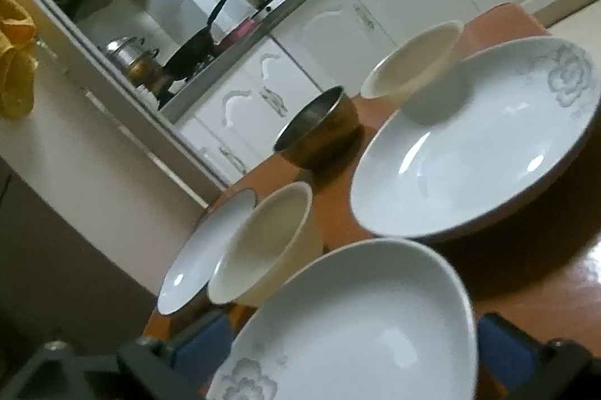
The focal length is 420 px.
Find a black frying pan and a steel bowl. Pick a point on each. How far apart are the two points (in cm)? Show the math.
Black frying pan: at (197, 47), depth ≈ 139.5 cm
Steel bowl: at (325, 126), depth ≈ 37.5 cm
Gap across the image ≈ 79.8 cm
Depth gap = 139.5 - 37.5 = 102.0 cm
Straight-line distance = √(gap across the image² + depth gap²) = √(79.8² + 102.0²) = 129.5 cm
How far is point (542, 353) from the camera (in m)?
0.087
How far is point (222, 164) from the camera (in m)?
1.058
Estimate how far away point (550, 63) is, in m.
0.228
